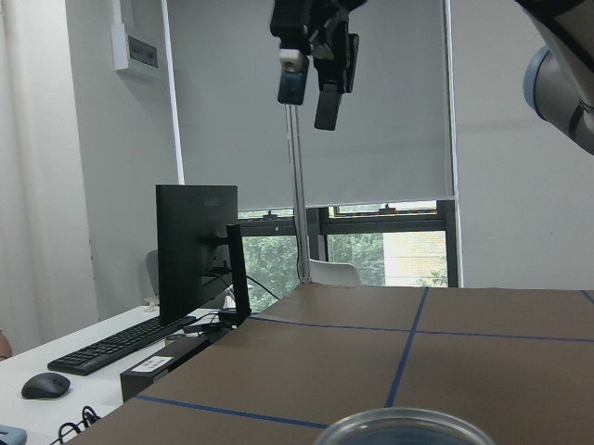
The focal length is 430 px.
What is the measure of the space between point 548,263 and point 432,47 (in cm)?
113.7

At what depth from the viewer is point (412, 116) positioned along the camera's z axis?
2.107 metres

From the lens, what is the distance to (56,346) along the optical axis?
129.1cm

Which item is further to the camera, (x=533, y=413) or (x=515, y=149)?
(x=515, y=149)

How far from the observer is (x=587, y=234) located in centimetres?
189.2

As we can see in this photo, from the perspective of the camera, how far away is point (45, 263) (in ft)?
7.122

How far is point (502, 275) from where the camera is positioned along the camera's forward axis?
6.683 ft

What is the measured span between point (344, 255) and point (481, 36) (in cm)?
126.7

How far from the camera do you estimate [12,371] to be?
3.702ft

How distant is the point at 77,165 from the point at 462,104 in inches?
72.27

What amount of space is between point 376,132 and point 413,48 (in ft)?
1.388

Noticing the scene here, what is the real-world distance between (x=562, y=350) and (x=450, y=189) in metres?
1.417

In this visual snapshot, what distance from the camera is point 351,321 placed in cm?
103.0

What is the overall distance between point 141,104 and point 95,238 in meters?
0.818

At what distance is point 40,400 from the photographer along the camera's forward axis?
3.106 feet

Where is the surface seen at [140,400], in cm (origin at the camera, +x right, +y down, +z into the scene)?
(-26.3, 29.6, 72.4)

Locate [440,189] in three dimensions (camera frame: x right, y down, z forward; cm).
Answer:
(70.3, -17.1, 211.5)

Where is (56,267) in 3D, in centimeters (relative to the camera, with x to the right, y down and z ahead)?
(-121.9, 21.8, 217.7)

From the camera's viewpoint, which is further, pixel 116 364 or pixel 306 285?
pixel 306 285

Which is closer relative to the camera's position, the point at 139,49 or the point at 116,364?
the point at 116,364

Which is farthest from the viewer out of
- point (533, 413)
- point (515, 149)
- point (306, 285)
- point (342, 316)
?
point (515, 149)

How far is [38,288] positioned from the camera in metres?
2.211

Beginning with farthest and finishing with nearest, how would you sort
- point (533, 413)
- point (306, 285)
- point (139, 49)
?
point (139, 49) > point (306, 285) > point (533, 413)
